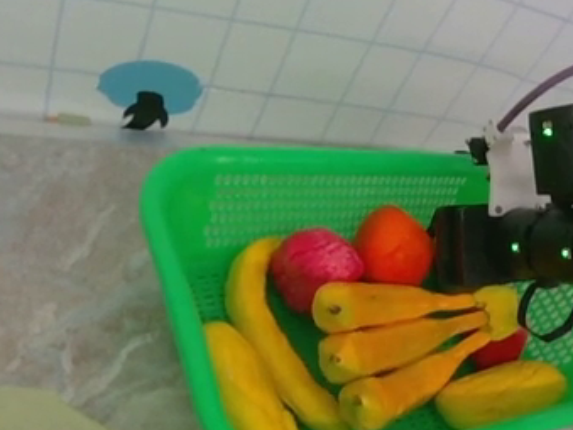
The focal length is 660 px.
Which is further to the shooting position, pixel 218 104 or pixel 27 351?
pixel 218 104

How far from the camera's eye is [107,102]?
2.083 feet

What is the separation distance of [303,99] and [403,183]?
0.16 m

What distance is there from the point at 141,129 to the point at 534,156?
0.38 m

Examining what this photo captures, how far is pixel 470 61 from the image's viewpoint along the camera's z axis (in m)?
0.70

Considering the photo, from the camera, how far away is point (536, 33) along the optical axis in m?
0.69

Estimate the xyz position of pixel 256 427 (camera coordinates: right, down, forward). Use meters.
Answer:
(-0.019, 0.135, 0.419)

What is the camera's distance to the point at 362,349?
0.46 m

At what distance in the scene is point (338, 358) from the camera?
451mm

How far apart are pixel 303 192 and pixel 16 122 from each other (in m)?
0.26

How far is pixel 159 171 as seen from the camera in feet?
1.57

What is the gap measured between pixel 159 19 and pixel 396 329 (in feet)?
1.06

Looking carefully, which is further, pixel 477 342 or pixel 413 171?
pixel 413 171

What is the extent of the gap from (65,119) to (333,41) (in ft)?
0.83

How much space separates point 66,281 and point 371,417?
24.1 centimetres

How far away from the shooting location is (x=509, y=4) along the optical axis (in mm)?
655

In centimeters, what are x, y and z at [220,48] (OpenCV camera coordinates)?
(-5.6, -14.6, 62.0)

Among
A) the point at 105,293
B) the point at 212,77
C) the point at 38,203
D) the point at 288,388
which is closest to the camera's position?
the point at 288,388

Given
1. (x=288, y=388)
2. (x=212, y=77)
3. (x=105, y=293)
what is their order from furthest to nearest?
(x=212, y=77)
(x=105, y=293)
(x=288, y=388)

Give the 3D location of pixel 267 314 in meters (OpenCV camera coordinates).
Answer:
(-0.013, 0.073, 0.493)

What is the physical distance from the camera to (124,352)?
1.574 ft

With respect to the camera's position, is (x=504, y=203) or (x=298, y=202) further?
(x=298, y=202)

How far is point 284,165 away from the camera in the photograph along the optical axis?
520 millimetres
